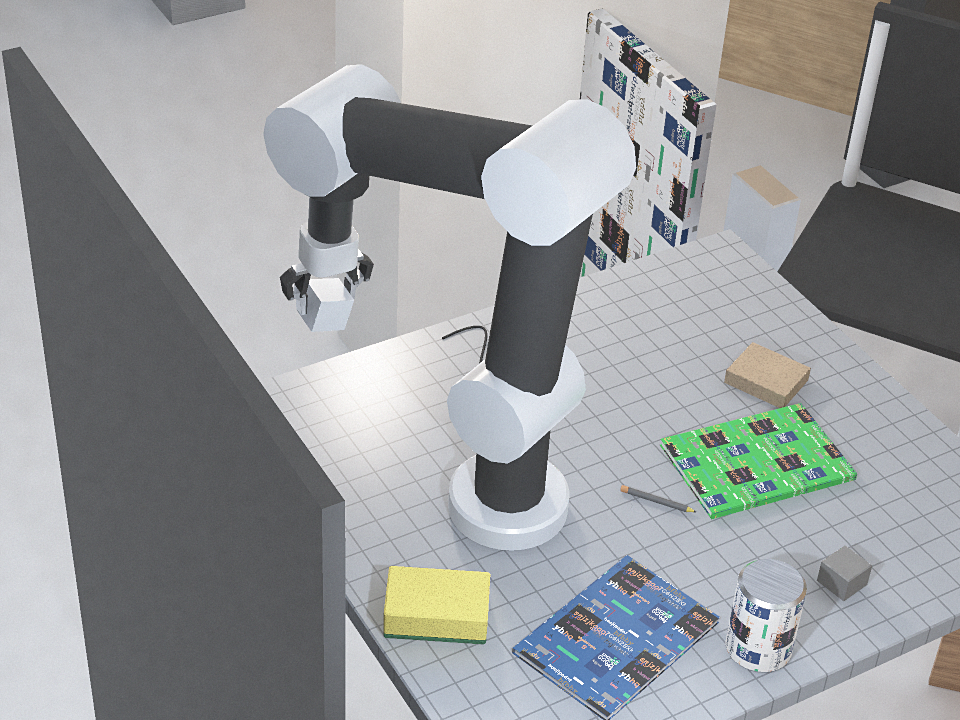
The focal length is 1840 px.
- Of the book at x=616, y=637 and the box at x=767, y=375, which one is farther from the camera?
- The box
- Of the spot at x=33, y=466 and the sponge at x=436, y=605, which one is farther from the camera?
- The spot at x=33, y=466
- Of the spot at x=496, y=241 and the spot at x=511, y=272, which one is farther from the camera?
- The spot at x=496, y=241
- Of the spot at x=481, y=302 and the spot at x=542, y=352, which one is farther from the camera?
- The spot at x=481, y=302
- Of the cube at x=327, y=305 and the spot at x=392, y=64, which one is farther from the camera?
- The spot at x=392, y=64
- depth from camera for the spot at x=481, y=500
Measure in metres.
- 2.16 m
